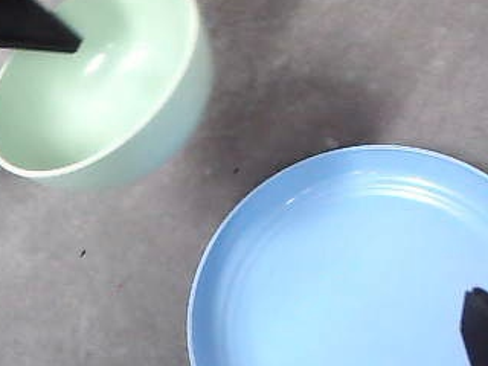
### I need the approach-axis distance from the fingertips to the green bowl at x=93, y=118.
Options: 17.3 inches | 12.0 inches
12.0 inches

### Along the approach direction, how far is the blue plate at x=334, y=279 past the fingertips?
Options: 4.3 inches | 2.9 inches | 9.3 inches | 6.3 inches
9.3 inches

### Should the end effector go left or right so it's aligned with the green bowl at x=93, y=118?
Options: right | left
left

### L/R offset to the blue plate at x=334, y=279 from the tips?
Options: 2.8 inches left | 2.8 inches right
2.8 inches right

